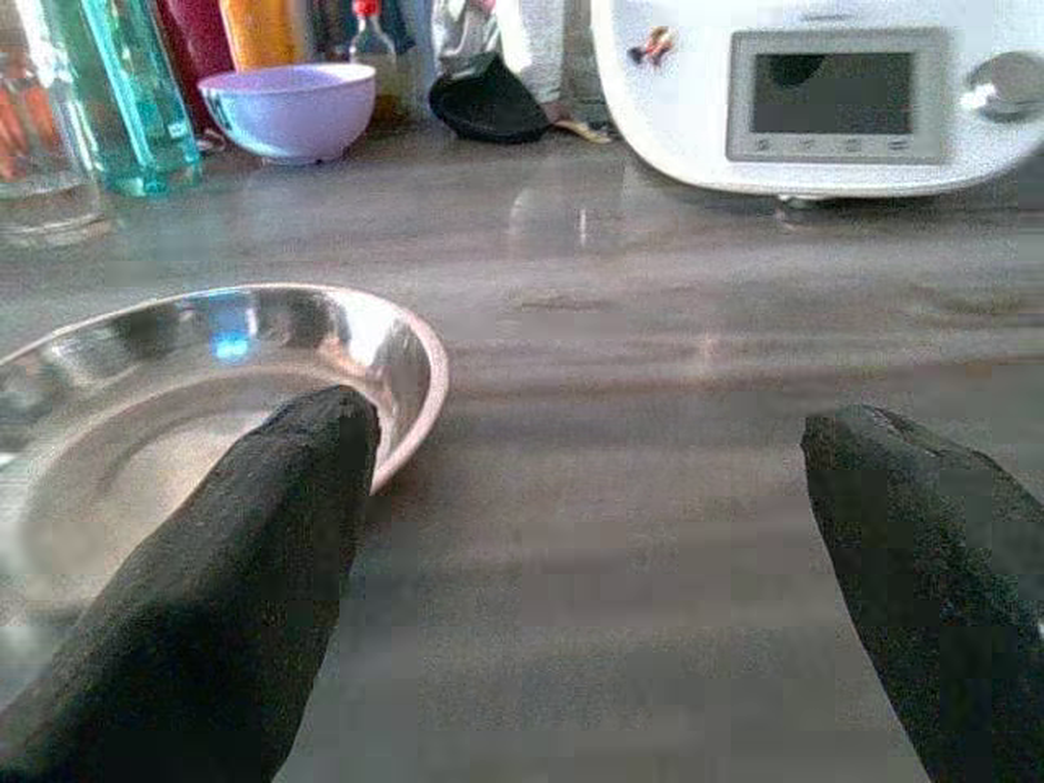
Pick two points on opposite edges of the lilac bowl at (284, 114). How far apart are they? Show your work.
Real size ≈ 12.0 cm
Edges: (212, 114), (371, 114)
Size in pixels = 371 - 212 = 159 px
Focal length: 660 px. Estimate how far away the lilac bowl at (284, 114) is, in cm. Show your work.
Distance = focal length * real size / size in pixels = 660 * 12.0 / 159 = 49.8 cm
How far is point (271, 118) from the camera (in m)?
0.490
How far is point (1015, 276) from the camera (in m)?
0.298
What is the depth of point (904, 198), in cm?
38.9
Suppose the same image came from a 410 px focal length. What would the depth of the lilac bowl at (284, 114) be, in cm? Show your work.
Distance = focal length * real size / size in pixels = 410 * 12.0 / 159 = 30.9 cm
